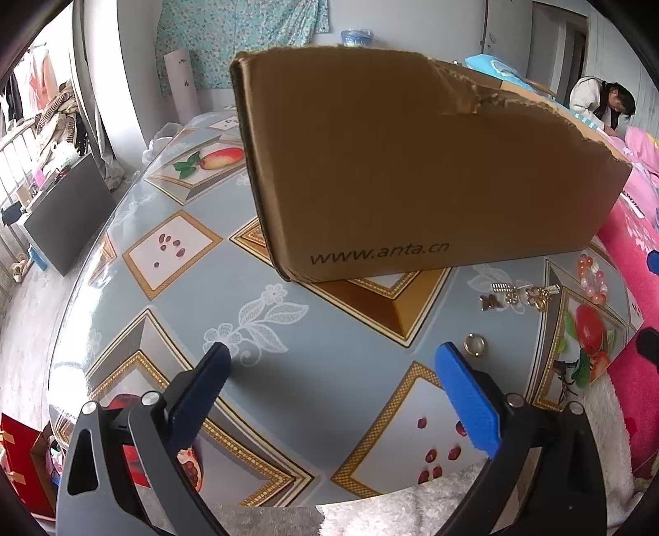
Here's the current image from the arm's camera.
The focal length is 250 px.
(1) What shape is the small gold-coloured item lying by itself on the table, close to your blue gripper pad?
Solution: Round, like a ring.
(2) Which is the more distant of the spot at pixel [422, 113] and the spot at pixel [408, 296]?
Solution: spot at pixel [408, 296]
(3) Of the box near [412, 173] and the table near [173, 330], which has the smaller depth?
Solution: box
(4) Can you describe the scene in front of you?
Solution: A cardboard box with a torn edge sits on a table whose covering is printed with fruit, flowers and gold-framed diamonds, with some small metallic items and a loop of pinkish beads beside it. My two dark gripper jaws reach in from the bottom, and one has a blue pad. Behind the table are a pale room with a patterned teal cloth, a dark-haired person leaning over, and pink bedding on the right.
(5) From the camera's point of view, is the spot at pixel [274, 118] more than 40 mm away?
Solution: Yes
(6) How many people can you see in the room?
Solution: I can see one person.
